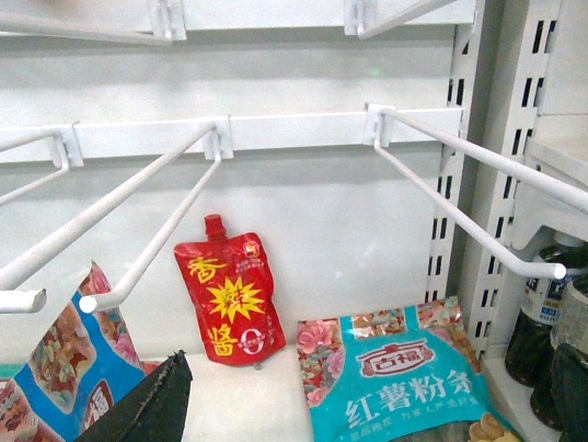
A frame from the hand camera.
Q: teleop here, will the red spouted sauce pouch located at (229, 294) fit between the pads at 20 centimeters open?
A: yes
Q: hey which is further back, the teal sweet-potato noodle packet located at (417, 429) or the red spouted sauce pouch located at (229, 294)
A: the red spouted sauce pouch
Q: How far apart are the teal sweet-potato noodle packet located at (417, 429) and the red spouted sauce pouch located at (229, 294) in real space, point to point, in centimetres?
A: approximately 24.1 centimeters
